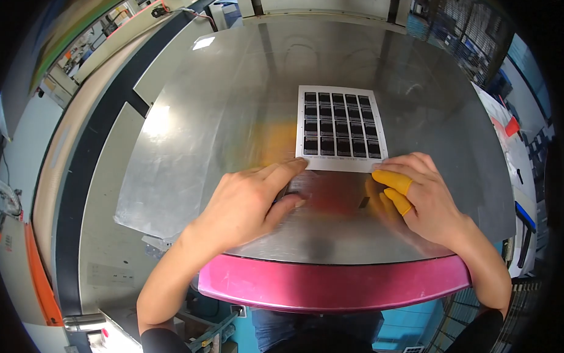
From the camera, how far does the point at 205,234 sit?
0.20 metres

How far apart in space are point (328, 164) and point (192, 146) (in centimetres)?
23.9

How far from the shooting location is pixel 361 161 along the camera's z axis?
10.48 inches

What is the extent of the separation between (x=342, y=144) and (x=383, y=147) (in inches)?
2.77

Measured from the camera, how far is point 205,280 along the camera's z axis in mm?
224

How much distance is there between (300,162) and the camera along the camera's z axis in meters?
0.23

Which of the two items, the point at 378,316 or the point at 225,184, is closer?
the point at 225,184

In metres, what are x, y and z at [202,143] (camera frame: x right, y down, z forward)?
(-0.143, -0.061, 0.313)

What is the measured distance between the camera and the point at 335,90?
1.066ft

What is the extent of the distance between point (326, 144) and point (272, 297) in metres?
0.24

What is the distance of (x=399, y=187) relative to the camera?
0.644ft

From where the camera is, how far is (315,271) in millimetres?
218

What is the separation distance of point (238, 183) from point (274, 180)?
42 mm

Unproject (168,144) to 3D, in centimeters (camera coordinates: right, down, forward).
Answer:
(-22.8, -6.7, 32.5)

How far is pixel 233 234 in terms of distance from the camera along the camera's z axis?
19.7cm

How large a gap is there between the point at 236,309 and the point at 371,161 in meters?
1.12

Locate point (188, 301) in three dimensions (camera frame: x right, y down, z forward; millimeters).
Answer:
(-629, 848, 942)

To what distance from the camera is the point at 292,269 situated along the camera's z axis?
0.725ft

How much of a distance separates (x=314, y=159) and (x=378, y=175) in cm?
9.7
